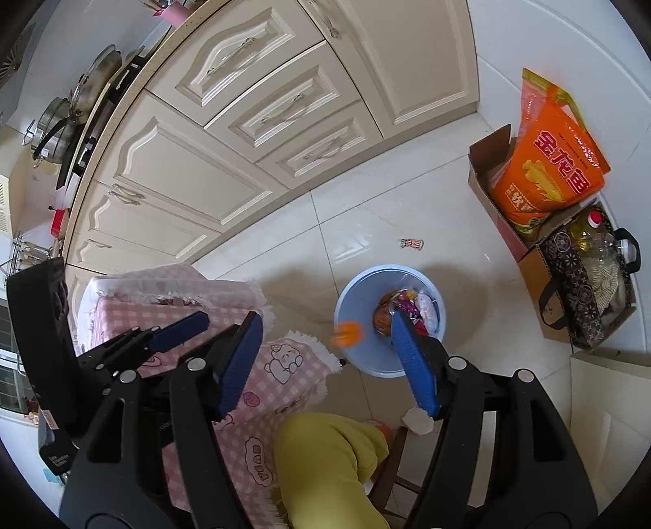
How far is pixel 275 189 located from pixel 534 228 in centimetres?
89.0

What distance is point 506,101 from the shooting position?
51.1 centimetres

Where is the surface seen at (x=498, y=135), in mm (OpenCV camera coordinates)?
(492, -329, 544)

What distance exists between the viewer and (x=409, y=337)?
9.9 cm

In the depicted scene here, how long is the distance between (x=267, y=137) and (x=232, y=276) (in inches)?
27.17

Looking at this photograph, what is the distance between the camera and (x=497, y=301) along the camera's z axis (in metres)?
0.62

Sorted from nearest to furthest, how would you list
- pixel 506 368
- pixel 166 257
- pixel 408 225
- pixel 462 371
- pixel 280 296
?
pixel 462 371 < pixel 506 368 < pixel 408 225 < pixel 280 296 < pixel 166 257

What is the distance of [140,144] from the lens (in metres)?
0.54

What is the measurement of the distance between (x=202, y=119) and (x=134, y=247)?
2.656 feet

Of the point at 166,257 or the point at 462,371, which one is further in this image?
the point at 166,257

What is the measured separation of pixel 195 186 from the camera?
785mm

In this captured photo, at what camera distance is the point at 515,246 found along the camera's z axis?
537mm

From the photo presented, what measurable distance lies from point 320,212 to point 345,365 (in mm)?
577

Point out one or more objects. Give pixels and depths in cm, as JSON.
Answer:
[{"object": "orange fruit", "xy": [347, 333], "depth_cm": 56.0}, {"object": "light blue bin", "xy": [351, 295], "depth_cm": 58.4}, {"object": "small wrapper", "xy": [412, 243], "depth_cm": 78.6}]

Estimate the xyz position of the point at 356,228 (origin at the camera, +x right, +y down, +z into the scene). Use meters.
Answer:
(0.102, -0.079, 0.893)

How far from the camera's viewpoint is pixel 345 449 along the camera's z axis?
0.28 metres

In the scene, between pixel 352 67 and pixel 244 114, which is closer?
pixel 352 67

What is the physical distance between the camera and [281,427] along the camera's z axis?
318 mm
